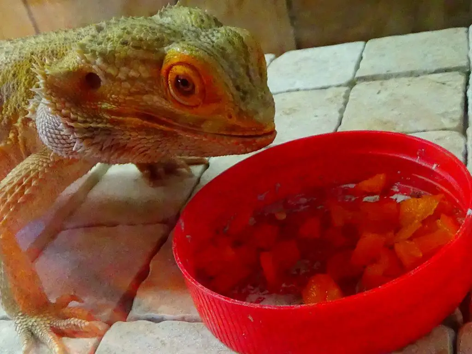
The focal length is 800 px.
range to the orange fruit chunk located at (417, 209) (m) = 0.19
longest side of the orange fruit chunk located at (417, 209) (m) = 0.01
